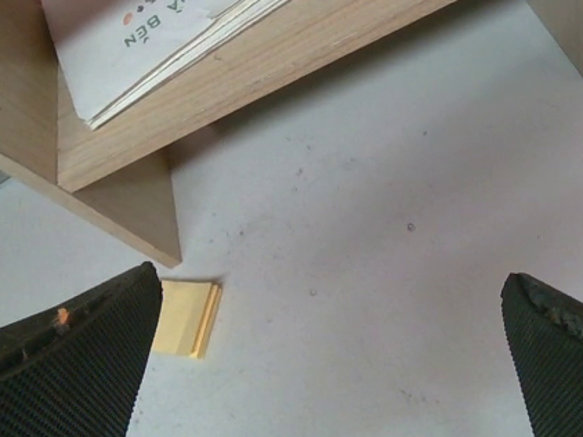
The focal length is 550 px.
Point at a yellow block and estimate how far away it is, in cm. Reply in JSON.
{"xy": [189, 306], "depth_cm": 38.3}
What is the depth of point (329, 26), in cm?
28.7
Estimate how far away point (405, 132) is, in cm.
39.2
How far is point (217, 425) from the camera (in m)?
0.345
